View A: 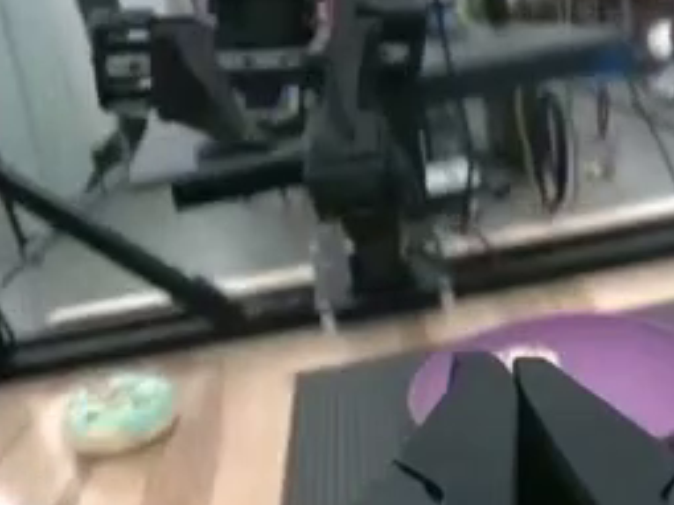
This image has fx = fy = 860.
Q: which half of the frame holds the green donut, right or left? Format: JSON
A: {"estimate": "left"}
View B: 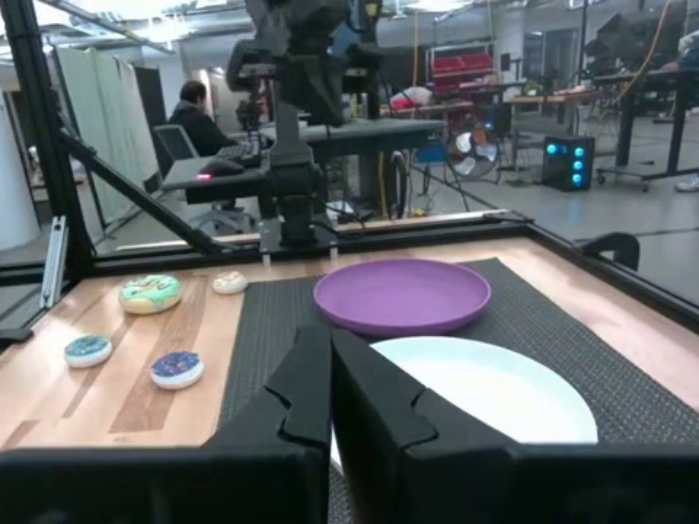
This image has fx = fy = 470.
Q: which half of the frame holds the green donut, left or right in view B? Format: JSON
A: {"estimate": "left"}
